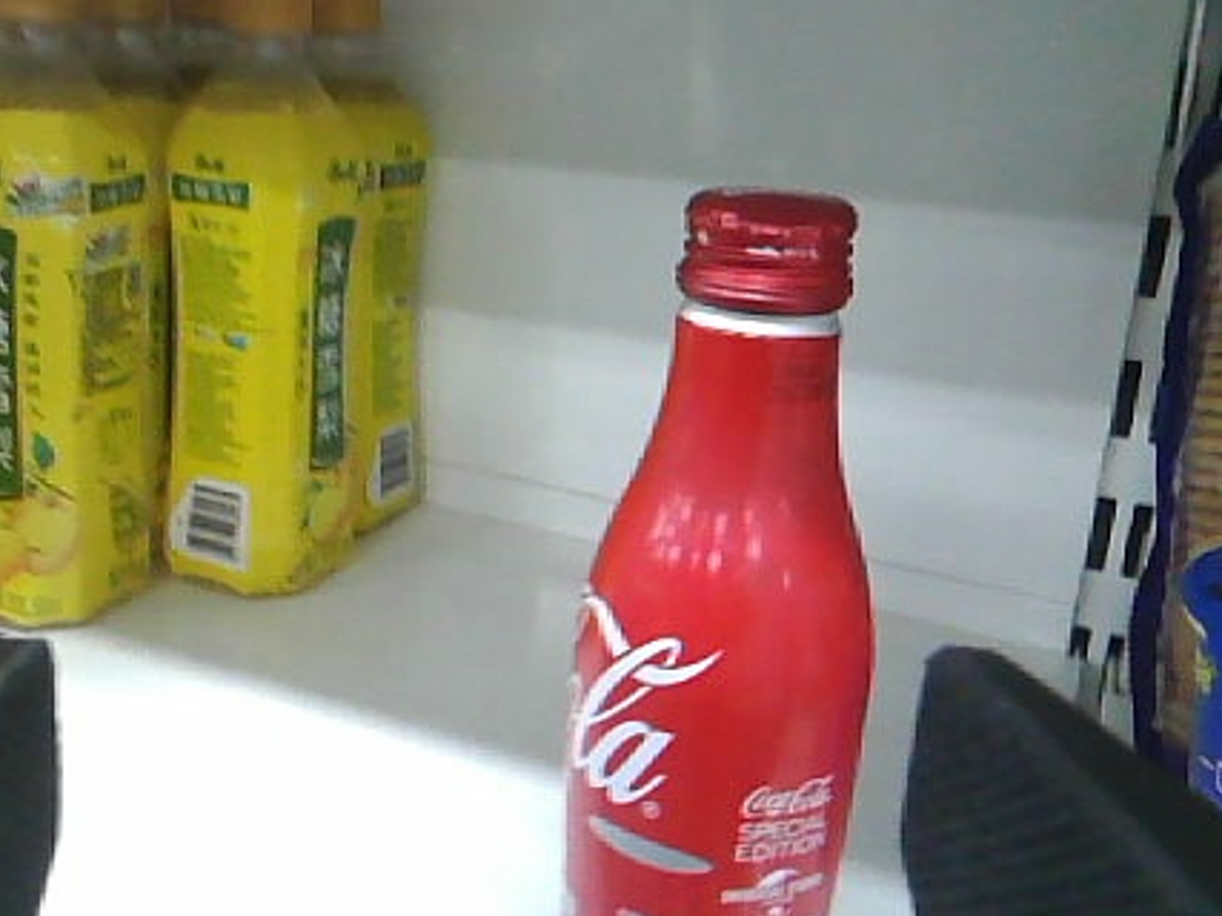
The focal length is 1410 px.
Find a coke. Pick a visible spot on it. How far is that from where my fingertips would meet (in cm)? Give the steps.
Where the fingertips would meet: at (492, 741), depth ≈ 12.0 cm
Coke: at (714, 697), depth ≈ 22.9 cm
Ahead = object depth - fingertip depth = 22.9 - 12.0 = 10.9 cm
Right of the fingertips ≈ 3.6 cm
Down from the fingertips ≈ 2.0 cm
Straight-line distance = √(ahead² + right² + down²) = √(10.9² + 3.6² + 2.0²) = 11.7 cm
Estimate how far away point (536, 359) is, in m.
0.58
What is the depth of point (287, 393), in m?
0.50
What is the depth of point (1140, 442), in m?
0.48
